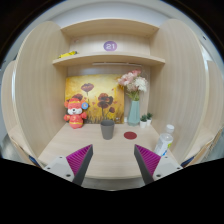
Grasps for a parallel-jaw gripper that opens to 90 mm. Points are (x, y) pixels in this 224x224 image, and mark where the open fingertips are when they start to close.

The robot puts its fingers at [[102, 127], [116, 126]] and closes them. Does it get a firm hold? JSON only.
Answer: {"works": false, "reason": "misses"}

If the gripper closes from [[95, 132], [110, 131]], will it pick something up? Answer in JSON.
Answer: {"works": false, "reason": "finger_hits_object"}

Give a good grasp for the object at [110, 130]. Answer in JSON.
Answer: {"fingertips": [[99, 129], [115, 129]]}

